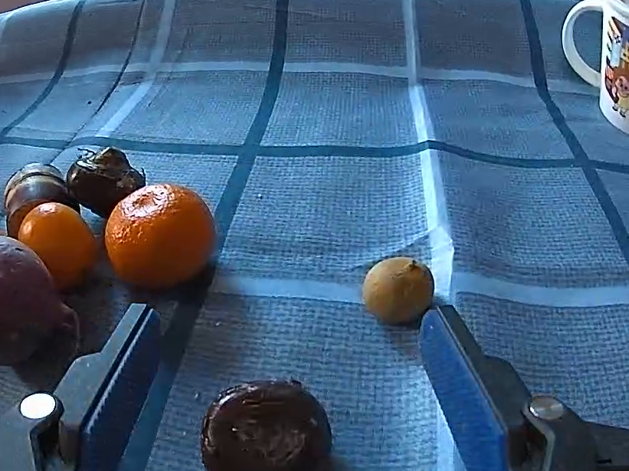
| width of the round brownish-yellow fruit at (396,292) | 0.027 m |
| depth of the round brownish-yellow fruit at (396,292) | 0.166 m |
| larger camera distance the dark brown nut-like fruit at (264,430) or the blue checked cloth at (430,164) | the blue checked cloth |
